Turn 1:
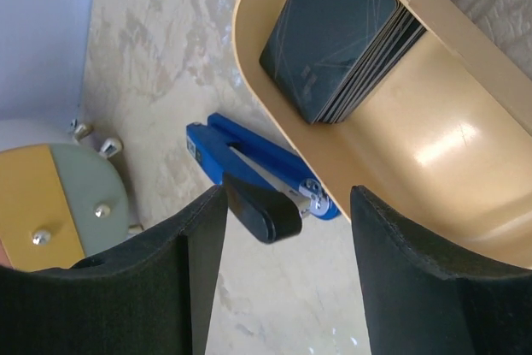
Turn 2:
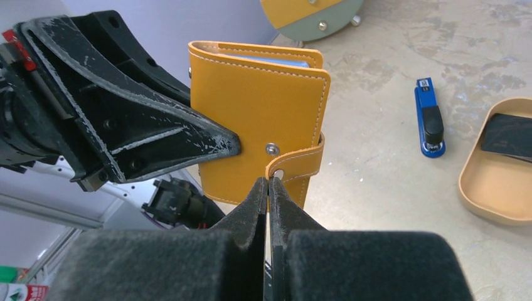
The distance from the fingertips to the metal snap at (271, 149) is 2 centimetres.
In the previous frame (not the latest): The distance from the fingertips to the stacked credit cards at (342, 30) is 8 centimetres.
